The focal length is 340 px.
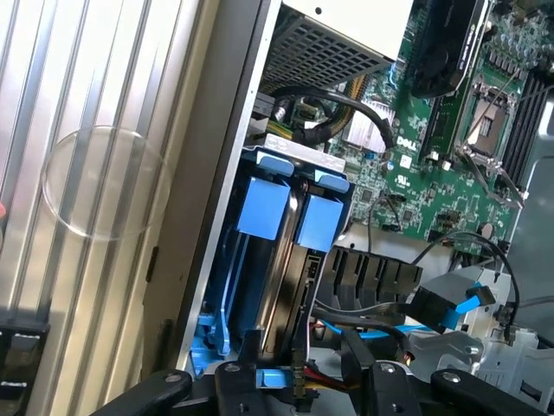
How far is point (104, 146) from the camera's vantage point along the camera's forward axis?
0.907ft

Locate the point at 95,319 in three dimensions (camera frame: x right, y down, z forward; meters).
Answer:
(-0.156, 0.093, 0.292)

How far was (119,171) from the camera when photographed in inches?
11.13

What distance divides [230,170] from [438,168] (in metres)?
0.309

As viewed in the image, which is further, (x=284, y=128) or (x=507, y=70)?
(x=507, y=70)

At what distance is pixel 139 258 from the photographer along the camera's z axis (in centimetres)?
29.8

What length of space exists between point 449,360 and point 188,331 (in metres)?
0.201

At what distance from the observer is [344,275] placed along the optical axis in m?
0.258

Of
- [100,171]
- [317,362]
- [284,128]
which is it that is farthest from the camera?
[100,171]

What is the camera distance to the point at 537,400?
1.057ft

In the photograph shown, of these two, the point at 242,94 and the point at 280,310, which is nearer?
the point at 242,94

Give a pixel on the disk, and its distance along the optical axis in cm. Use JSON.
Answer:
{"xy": [289, 286], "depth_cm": 17.8}

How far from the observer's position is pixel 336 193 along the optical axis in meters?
0.180

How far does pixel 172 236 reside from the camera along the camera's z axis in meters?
0.214

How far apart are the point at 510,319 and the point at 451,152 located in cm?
17.9

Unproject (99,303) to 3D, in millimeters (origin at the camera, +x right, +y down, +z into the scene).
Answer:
(-153, 79, 291)

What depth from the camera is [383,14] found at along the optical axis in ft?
0.516

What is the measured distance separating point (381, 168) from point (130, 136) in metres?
0.238
